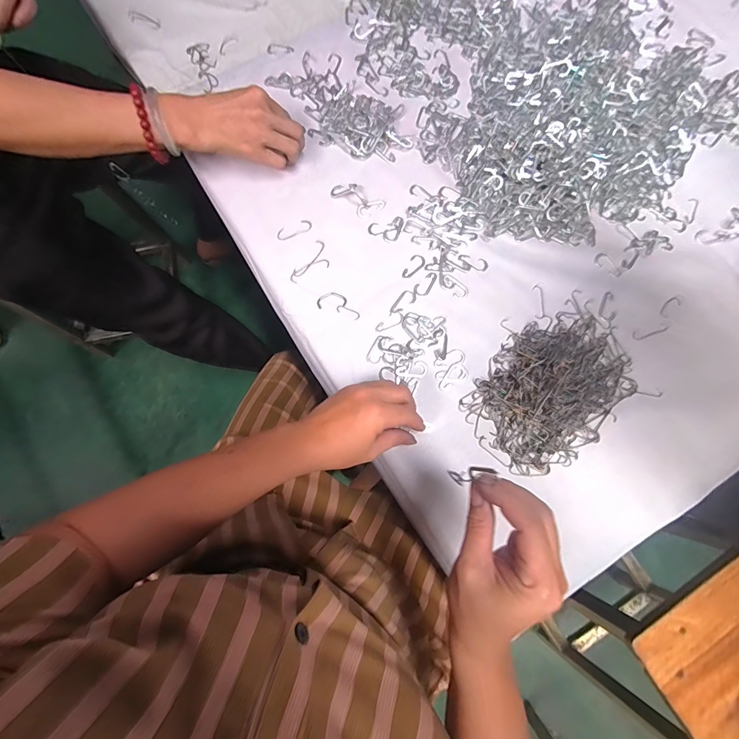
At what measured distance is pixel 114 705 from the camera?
173mm

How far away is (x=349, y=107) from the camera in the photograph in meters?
0.493

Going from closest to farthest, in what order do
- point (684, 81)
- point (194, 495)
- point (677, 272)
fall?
point (194, 495)
point (677, 272)
point (684, 81)

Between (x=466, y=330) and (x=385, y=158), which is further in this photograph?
(x=385, y=158)

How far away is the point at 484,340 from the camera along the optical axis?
44.1 centimetres

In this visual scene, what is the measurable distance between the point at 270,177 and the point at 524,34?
42.1 centimetres

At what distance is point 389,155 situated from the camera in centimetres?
49.3

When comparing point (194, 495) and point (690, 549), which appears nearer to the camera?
point (194, 495)

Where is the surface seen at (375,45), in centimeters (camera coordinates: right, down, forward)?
(0.9, -45.7, 53.1)

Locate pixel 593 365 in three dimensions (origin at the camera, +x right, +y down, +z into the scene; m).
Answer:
(0.255, -0.004, 0.429)

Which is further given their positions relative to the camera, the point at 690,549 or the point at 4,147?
the point at 690,549

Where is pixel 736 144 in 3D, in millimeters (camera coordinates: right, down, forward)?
(491, -301, 504)

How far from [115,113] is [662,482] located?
2.271 feet

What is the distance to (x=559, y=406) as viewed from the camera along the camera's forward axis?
410mm

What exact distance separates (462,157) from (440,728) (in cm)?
56.4

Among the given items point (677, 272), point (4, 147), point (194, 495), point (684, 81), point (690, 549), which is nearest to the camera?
point (194, 495)

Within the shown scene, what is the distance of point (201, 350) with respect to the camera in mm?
905

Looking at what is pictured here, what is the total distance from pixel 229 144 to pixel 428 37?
0.345m

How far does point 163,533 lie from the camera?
0.308m

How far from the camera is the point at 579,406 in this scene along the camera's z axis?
40.8cm

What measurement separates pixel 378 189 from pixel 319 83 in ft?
0.597

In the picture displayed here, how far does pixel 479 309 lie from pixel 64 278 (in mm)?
659

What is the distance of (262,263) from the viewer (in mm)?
457
